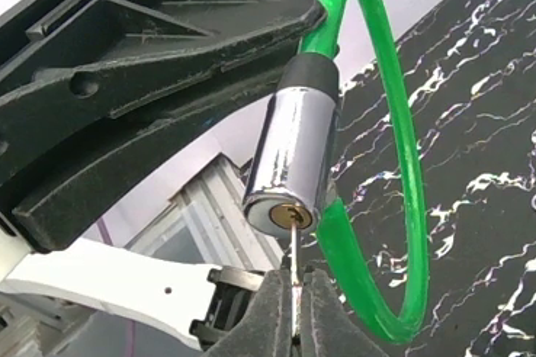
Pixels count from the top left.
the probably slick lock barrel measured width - 1.9 cm.
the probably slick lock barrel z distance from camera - 15.8 cm.
